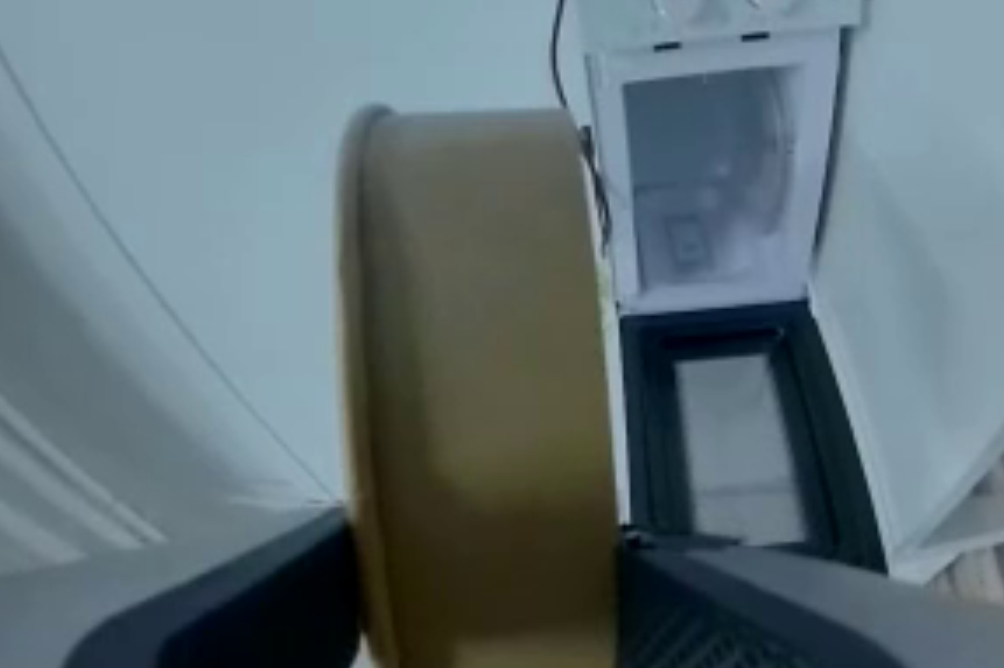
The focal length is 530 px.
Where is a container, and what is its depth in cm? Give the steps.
Position in the image: (484, 421)
Endpoints: (346, 450), (611, 430)
Span in pixels = sqrt((611 - 346)**2 + (450 - 430)**2) = 266 px
Physical span ~ 5.2 cm
Distance = focal length * physical span / span in pixels = 530 * 5.2 / 266 = 10.4 cm
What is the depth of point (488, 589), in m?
0.096
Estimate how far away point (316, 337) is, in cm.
146.7
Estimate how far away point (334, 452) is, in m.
1.937
